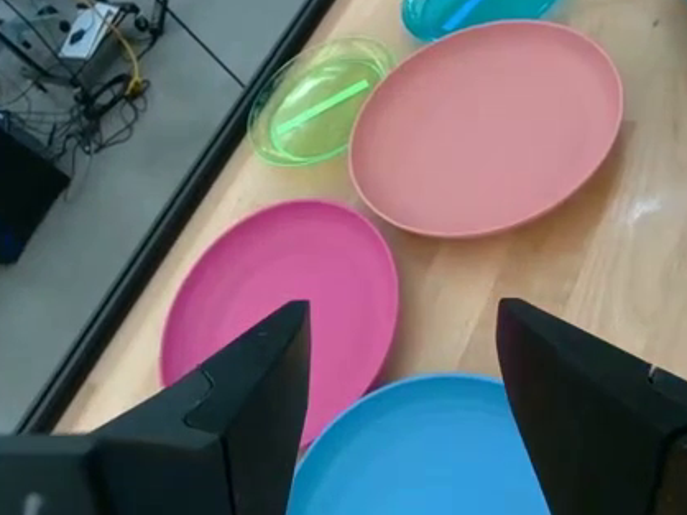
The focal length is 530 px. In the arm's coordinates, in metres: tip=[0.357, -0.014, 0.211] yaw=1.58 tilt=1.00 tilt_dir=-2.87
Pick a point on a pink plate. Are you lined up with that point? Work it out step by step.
Pink plate: at (487, 125)
Spot straight below the gripper: (525, 492)
Gap right in the image ≈ 0.016 m (measured in the arm's xy plane; from this camera angle, the point appears left of the landing spot)
Gap up in the image ≈ 0.257 m
Image right, in the arm's axes = (cos(yaw), sin(yaw)) = (cos(1.58), sin(1.58)) = (-0.009, 1.000)
Image up, in the arm's axes = (-sin(yaw), cos(yaw)) = (-1.000, -0.009)
Move = gap right · image right + gap up · image up = 0.016 · (-0.009, 1.000) + 0.257 · (-1.000, -0.009) = (-0.257, 0.014) m
Goal = tip + move = (0.357, -0.014) + (-0.257, 0.014) = (0.100, 0.000) m
Distance to move = √((-0.257)² + 0.014²) = 0.257 m
Lined up (within 0.02 m)? 0.257 ≥ 0.02, so no
